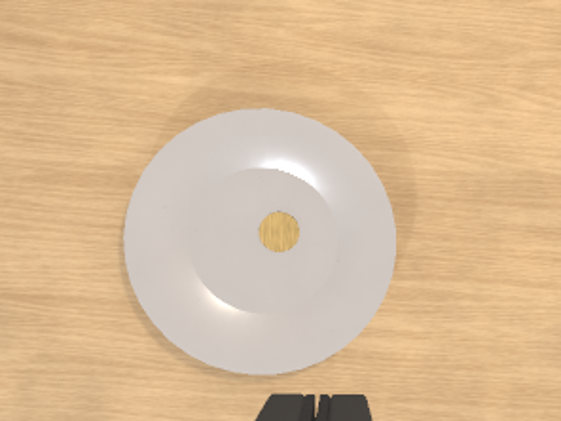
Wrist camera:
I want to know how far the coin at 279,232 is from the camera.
Depth: 36.4 cm.
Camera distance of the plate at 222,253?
It's roughly 37.2 cm from the lens.
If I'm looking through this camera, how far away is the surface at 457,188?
Maybe 35.5 cm.
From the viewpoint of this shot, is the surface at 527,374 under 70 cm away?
Yes
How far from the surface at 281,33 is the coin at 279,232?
I'd say 12.5 cm.
